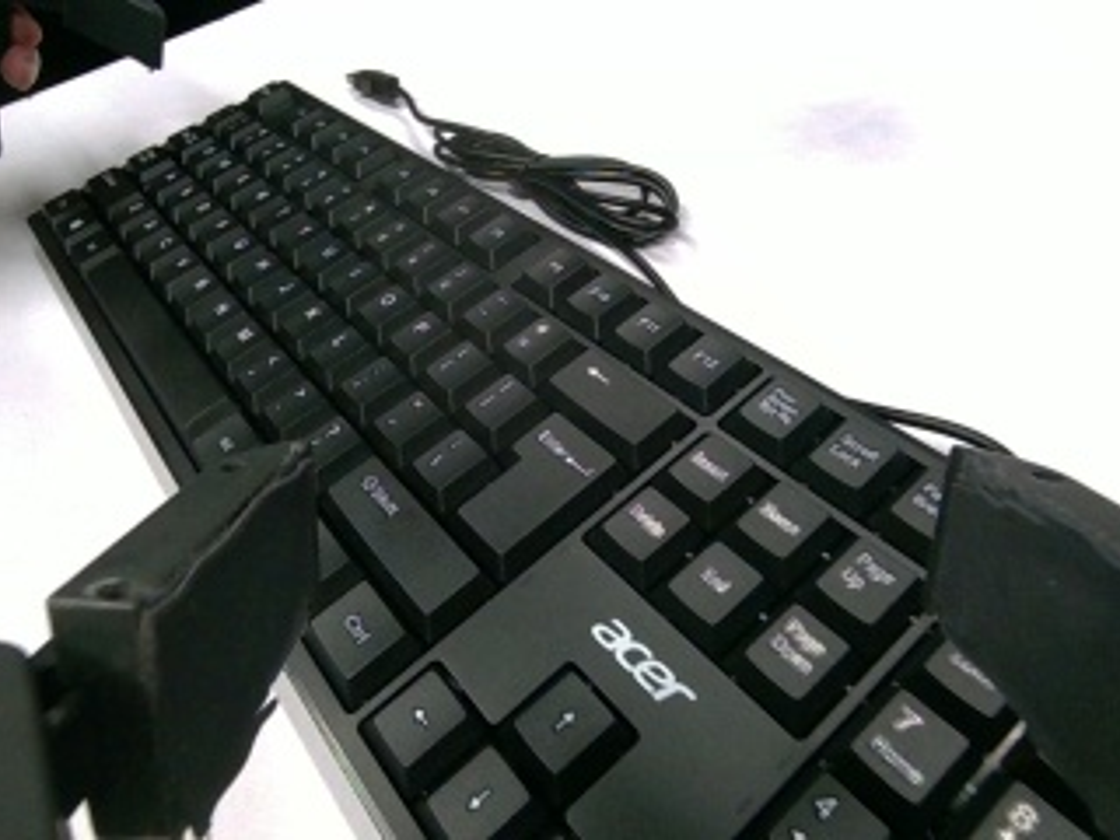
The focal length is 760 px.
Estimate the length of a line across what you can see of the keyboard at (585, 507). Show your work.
True span ~ 13.0 cm
Edge pixels: (289, 678), (811, 378)
Apparent span = sqrt((811 - 289)**2 + (678 - 378)**2) = 602 px
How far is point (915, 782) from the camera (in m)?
0.115
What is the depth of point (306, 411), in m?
0.198
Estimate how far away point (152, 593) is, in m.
0.061
